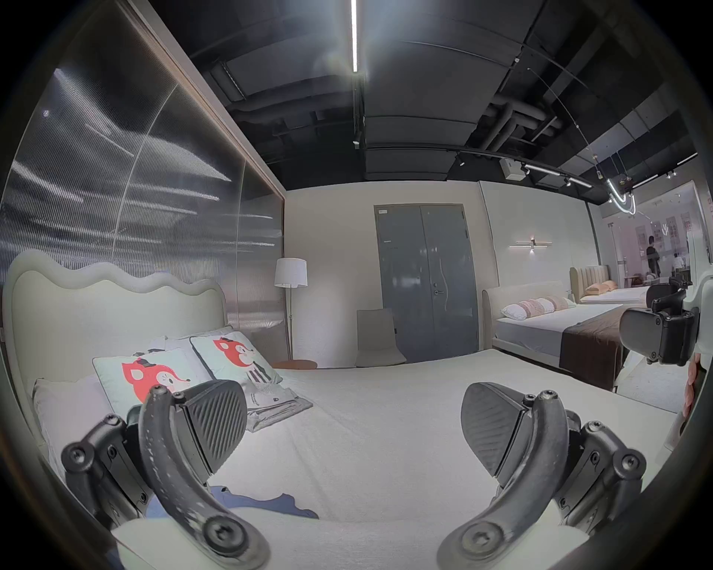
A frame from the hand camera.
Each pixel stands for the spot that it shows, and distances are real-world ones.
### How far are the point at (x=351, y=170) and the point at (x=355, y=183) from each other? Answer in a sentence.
The point at (x=351, y=170) and the point at (x=355, y=183) are 28 cm apart.

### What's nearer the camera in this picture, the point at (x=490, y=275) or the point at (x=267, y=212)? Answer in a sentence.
Between the point at (x=490, y=275) and the point at (x=267, y=212), the one that comes first in depth is the point at (x=267, y=212).

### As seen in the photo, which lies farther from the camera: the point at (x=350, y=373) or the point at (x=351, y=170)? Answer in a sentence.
Between the point at (x=350, y=373) and the point at (x=351, y=170), the object deeper in the scene is the point at (x=351, y=170).

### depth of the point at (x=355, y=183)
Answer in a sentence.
The distance from the camera to the point at (x=355, y=183) is 305 cm.

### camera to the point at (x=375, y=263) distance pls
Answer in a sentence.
The point at (x=375, y=263) lies at roughly 294 cm from the camera.

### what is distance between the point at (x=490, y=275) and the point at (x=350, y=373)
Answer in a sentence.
A straight line from the point at (x=490, y=275) to the point at (x=350, y=373) would be 278 cm long.

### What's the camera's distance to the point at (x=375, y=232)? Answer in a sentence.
In this image, the depth of the point at (x=375, y=232) is roughly 298 cm.

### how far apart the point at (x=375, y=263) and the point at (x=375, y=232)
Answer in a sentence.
The point at (x=375, y=263) and the point at (x=375, y=232) sit about 46 cm from each other.

